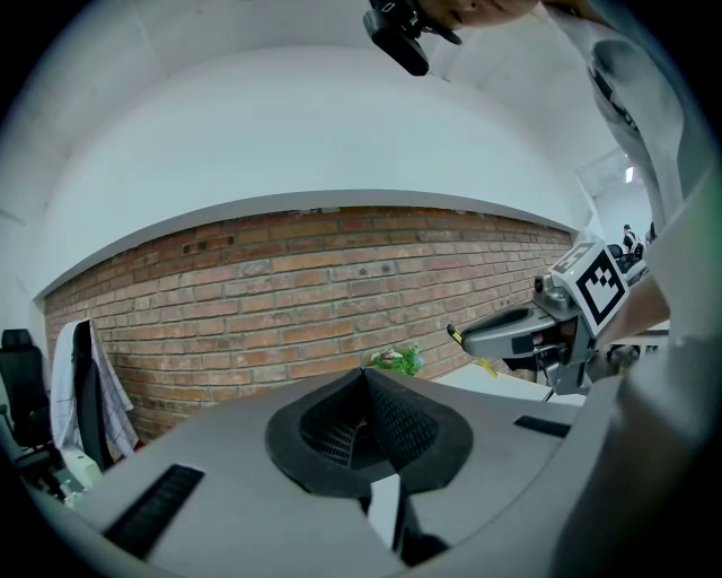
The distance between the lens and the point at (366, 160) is 48.0cm.
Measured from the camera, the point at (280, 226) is 55.1cm away.
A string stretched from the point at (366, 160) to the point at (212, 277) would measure 65.1cm.
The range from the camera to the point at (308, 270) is 55.5cm.
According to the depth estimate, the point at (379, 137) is 49.9cm from the camera.
